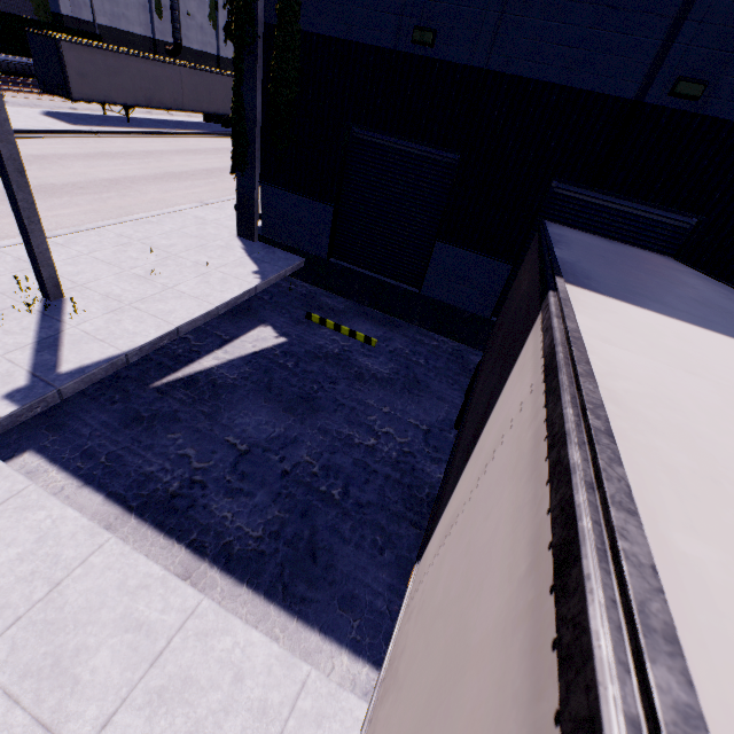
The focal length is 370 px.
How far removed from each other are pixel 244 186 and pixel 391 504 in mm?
9797

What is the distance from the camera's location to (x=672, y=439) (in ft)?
3.40

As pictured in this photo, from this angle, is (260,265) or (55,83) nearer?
(260,265)

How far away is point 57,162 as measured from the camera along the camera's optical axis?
1503 centimetres

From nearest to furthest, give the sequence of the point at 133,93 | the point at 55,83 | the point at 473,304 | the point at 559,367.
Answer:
the point at 559,367 < the point at 473,304 < the point at 55,83 < the point at 133,93

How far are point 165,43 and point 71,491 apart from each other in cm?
5809

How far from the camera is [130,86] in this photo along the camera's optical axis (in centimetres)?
2300

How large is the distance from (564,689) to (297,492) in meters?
5.31

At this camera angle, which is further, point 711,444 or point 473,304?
point 473,304

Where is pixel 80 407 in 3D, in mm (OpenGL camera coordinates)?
(-4651, -662, -5965)

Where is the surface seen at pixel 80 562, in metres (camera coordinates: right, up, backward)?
(-2.90, -1.98, -3.72)

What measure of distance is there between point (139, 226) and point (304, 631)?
1142cm

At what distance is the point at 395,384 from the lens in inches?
338

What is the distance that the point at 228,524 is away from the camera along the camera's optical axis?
16.1 feet

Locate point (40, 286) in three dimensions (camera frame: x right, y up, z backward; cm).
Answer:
(-619, 153, -696)

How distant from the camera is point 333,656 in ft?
12.9

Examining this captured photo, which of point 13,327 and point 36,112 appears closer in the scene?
point 13,327

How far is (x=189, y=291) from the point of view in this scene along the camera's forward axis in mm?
8367

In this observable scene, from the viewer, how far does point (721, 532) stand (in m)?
0.75

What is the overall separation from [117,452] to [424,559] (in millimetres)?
4769

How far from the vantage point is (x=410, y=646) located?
2174 millimetres

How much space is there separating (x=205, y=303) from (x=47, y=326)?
2.73 m

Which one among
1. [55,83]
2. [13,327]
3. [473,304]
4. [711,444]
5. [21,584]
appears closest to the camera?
[711,444]
